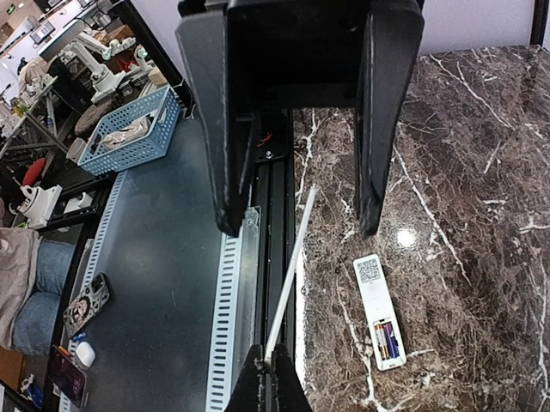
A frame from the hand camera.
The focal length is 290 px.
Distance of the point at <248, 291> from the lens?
Estimated at 16.7 in.
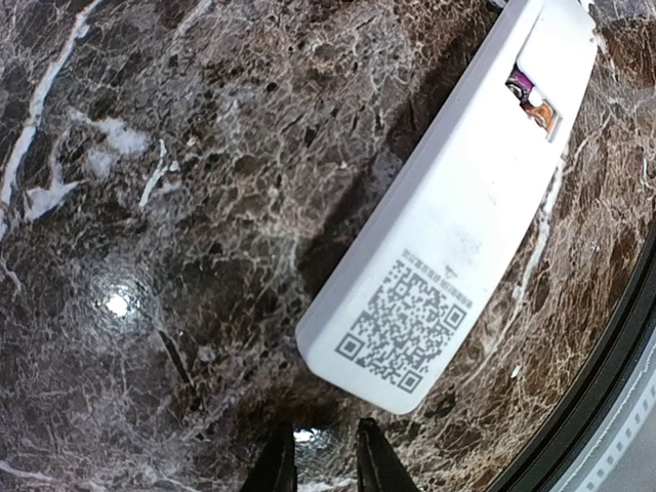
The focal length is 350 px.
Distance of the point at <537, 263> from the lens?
Estimated at 4.4 in.
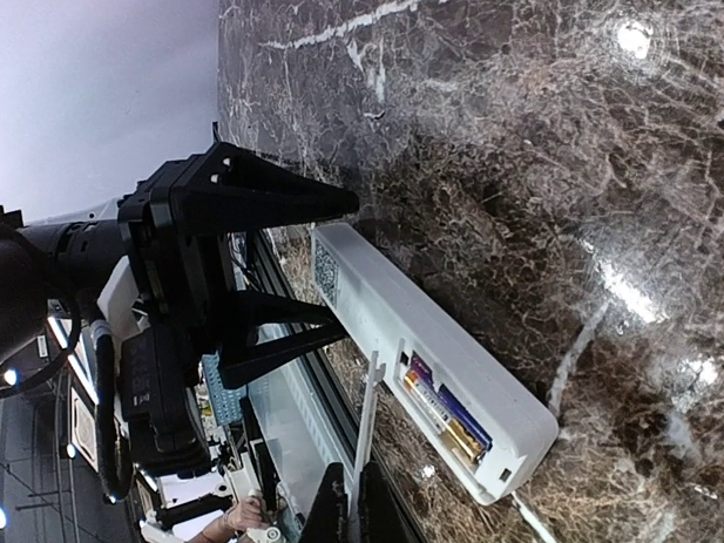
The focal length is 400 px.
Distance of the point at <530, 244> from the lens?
Estimated at 4.2 in.
